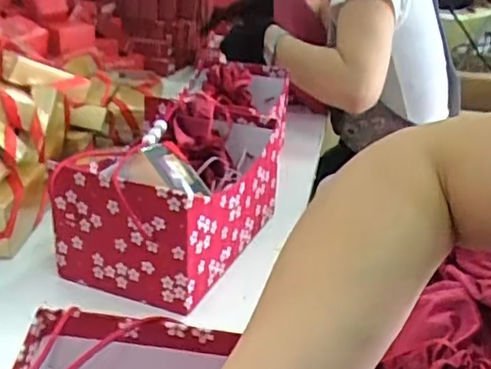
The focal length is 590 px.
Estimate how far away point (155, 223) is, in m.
0.564
